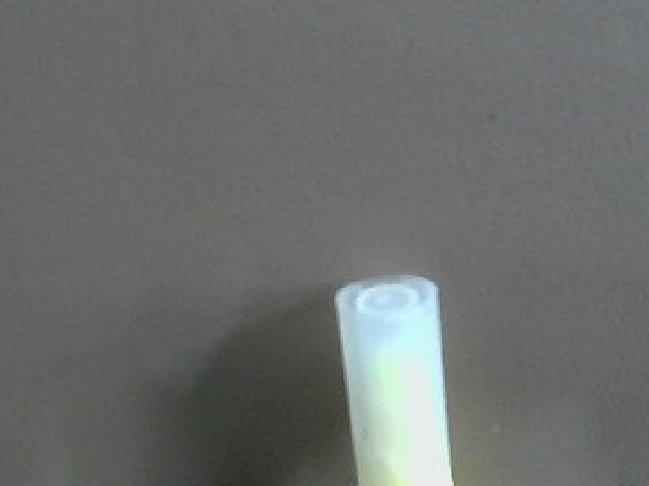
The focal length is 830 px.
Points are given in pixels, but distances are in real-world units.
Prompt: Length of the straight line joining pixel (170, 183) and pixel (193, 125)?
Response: Looks like 1.0 cm.

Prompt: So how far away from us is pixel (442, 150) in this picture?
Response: 12.6 cm, roughly.

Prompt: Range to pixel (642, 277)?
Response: It's about 13.2 cm away.

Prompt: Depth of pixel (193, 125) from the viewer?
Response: It's roughly 12.6 cm from the lens.

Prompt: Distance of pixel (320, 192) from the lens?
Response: Roughly 12.9 cm.

